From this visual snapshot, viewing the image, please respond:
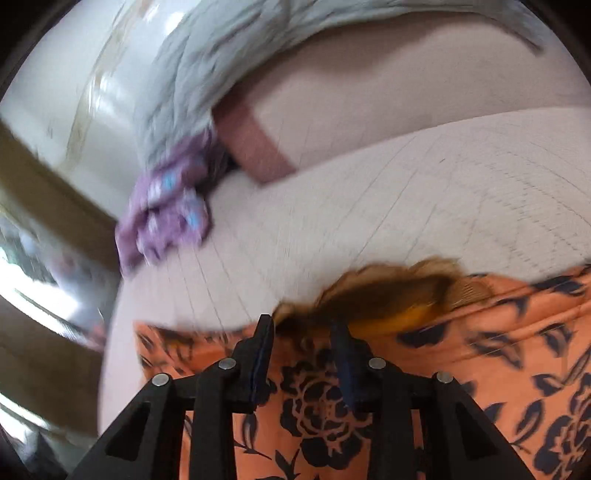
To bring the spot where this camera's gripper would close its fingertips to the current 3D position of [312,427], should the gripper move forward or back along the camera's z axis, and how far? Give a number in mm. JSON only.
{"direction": "back", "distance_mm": 29}

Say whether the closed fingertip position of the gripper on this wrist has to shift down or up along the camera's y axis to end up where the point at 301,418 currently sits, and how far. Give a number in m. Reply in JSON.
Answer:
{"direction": "down", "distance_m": 0.054}

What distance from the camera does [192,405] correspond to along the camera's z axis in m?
0.061

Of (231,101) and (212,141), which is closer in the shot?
(231,101)

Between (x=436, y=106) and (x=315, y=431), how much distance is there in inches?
12.84

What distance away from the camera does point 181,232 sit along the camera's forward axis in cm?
30.7

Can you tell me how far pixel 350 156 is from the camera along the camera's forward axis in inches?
9.66

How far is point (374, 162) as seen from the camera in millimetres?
213

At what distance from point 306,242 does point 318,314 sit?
3.73 inches

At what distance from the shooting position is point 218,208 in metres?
0.344

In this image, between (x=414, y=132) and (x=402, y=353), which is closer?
(x=402, y=353)

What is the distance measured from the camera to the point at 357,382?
0.069 m

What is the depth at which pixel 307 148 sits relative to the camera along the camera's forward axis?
274mm

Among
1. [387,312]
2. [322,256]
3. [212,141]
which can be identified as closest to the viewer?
[387,312]

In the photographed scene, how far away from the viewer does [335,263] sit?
172 millimetres

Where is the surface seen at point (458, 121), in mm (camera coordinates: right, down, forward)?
(183, -159, 176)

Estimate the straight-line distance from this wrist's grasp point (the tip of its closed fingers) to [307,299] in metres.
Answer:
0.041

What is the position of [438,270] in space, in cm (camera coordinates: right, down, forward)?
(6.4, 0.5, 9.1)

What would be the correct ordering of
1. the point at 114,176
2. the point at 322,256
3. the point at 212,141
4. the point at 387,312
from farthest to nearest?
1. the point at 114,176
2. the point at 212,141
3. the point at 322,256
4. the point at 387,312

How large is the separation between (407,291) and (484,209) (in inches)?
3.73

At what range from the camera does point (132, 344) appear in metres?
0.313

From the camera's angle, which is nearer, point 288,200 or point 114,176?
point 288,200

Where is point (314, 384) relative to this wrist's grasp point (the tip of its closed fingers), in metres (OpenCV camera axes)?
(0.008, 0.034, -0.015)

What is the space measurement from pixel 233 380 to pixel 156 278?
37.0 centimetres

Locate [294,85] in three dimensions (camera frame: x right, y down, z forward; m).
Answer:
(-0.006, -0.205, 0.208)

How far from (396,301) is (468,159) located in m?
0.153

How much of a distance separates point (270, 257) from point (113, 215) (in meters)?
1.021
